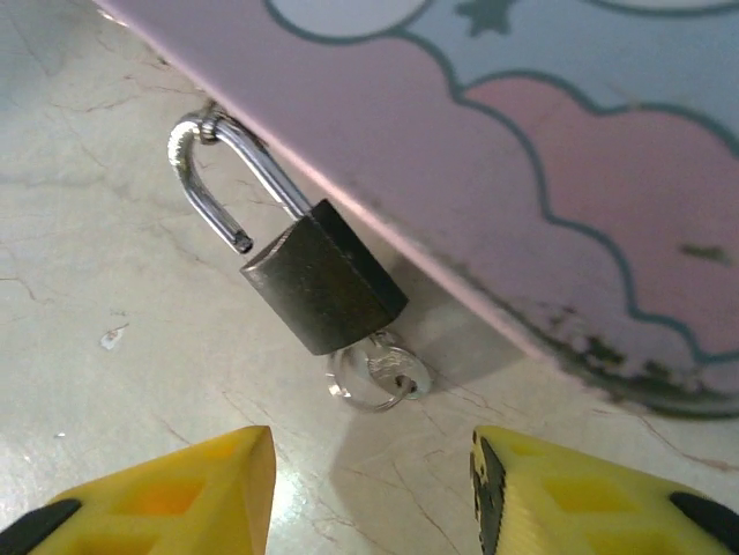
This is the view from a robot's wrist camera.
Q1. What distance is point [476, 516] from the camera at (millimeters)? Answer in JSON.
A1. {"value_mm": 102}

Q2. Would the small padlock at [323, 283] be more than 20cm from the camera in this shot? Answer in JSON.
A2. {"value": false}

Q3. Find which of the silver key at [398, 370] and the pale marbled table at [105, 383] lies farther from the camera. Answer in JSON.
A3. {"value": "pale marbled table"}

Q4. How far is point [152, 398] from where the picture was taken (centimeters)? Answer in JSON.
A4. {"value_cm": 13}

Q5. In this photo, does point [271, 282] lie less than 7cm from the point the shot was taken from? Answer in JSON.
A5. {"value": false}

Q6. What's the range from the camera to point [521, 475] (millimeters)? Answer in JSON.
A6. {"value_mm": 69}

